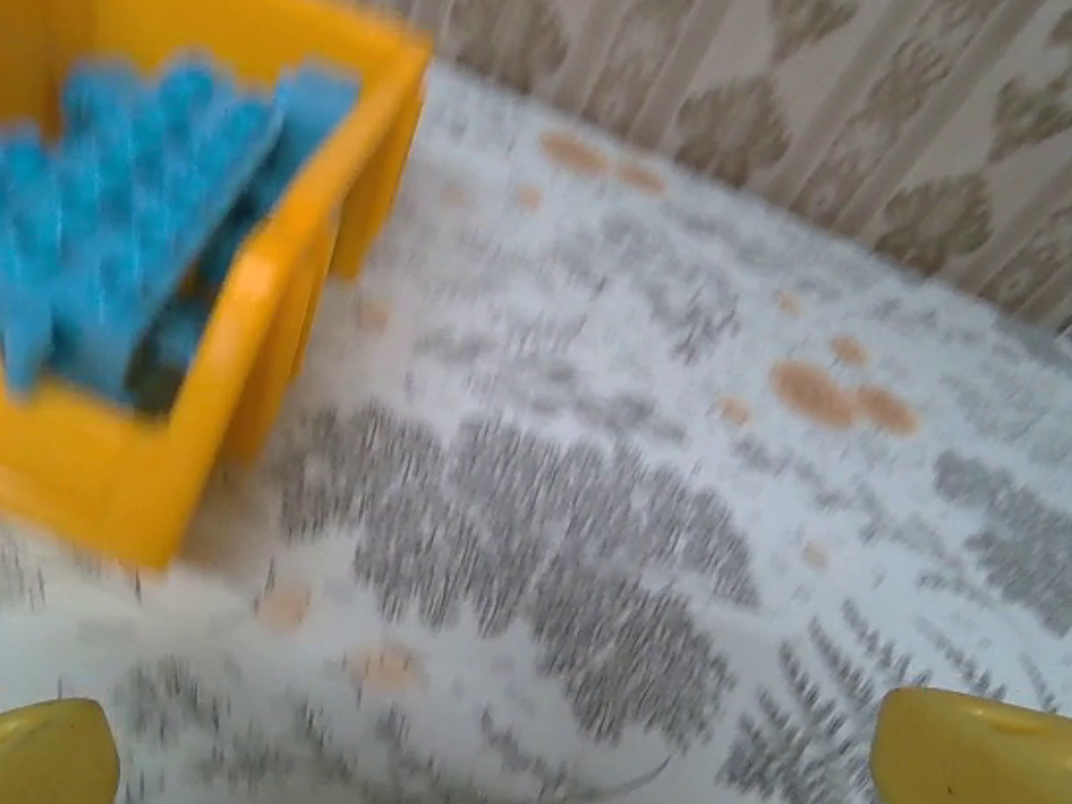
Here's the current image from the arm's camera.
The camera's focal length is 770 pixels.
The span of the long blue lego seen at [71, 282] from edge to edge is 34 mm.
From where the picture was taken, the long blue lego seen at [71, 282] is about 145 mm away.
